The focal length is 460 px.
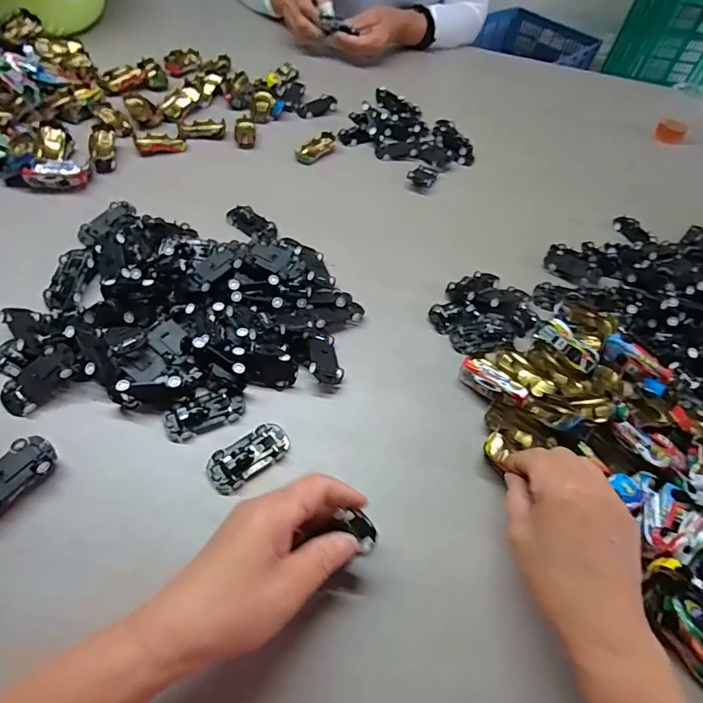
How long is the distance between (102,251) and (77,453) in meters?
0.210

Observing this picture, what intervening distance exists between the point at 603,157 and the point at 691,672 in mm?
772

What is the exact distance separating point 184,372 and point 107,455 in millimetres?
87

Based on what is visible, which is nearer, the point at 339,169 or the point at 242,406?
the point at 242,406

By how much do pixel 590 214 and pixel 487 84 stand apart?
365mm

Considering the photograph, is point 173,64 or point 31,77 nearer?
point 31,77

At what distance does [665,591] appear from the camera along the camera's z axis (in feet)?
1.101

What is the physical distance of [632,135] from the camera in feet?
2.678

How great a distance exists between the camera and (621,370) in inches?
17.82

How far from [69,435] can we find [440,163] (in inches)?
21.75

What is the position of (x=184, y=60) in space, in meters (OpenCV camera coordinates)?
(-0.267, -0.464, 0.737)

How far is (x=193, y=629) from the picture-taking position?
0.226 m

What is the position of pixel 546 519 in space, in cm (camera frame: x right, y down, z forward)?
(12.1, 10.5, 28.8)

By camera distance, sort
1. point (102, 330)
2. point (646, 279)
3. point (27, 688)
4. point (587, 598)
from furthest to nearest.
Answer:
1. point (646, 279)
2. point (102, 330)
3. point (587, 598)
4. point (27, 688)

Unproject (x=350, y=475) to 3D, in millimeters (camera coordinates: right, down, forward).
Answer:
(-1, 101, 378)

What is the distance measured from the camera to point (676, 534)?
1.140ft

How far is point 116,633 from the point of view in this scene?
224 millimetres

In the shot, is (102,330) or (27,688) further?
(102,330)

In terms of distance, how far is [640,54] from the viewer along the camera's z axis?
209.1cm

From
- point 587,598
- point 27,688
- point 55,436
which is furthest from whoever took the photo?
point 55,436

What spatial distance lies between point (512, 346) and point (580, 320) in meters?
0.094

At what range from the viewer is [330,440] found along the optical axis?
15.37 inches

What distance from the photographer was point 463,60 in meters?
0.920
